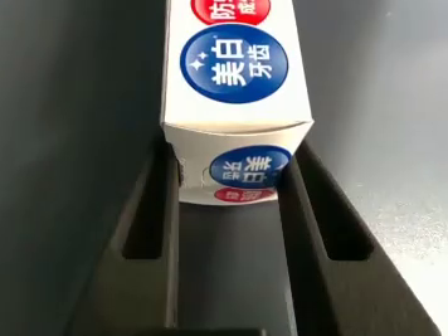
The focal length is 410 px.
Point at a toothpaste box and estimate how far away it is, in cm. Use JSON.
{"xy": [237, 108], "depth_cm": 9.7}
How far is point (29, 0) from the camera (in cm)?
19.1
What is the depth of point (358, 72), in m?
0.162
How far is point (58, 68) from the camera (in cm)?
17.2
